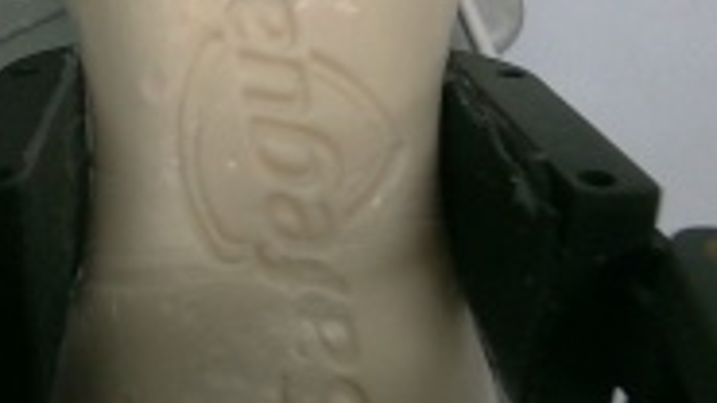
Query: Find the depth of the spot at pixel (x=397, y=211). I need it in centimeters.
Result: Relative to the camera, the spot at pixel (x=397, y=211) sits at a depth of 9.6 cm.
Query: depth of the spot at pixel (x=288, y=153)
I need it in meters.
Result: Looking through the camera, the spot at pixel (x=288, y=153) is about 0.091 m away.
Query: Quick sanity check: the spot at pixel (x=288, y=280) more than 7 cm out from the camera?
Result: Yes.
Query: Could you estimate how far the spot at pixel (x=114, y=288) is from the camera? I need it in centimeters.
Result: The depth of the spot at pixel (x=114, y=288) is 9.0 cm.
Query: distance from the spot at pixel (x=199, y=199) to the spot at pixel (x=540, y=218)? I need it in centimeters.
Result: distance from the spot at pixel (x=199, y=199) to the spot at pixel (x=540, y=218) is roughly 3.4 cm
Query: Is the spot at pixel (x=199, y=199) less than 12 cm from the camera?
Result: Yes.
